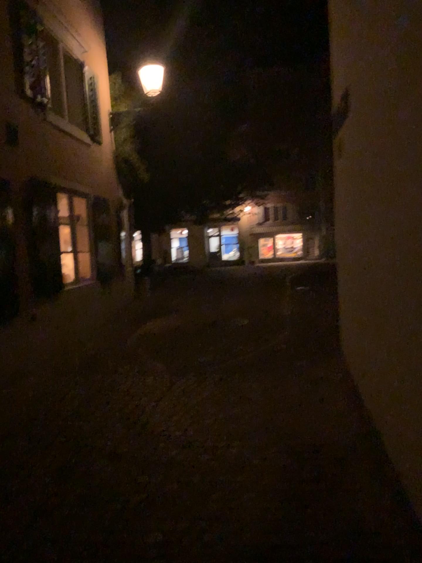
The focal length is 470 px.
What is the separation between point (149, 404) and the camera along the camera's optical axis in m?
4.25

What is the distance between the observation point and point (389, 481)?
8.87ft

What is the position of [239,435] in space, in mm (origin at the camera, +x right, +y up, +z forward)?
(217, -1176, 3457)

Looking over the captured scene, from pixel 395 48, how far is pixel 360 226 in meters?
1.49

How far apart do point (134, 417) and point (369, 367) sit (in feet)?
6.39

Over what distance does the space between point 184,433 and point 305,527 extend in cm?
139

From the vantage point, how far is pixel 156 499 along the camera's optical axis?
2744 mm

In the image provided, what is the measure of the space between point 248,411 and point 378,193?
6.73 feet

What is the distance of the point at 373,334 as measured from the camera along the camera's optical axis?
3.26 m

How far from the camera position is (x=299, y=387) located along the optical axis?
437 centimetres

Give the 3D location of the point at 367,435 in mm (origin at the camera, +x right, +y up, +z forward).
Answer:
(1084, -1105, 3250)

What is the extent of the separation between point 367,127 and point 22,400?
379 cm

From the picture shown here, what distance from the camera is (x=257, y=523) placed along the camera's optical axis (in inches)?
96.1

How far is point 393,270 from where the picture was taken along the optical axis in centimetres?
248

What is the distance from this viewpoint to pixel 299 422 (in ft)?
11.8

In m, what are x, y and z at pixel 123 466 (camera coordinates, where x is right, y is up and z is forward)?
(-0.58, -1.28, 3.15)

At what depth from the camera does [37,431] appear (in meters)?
3.77
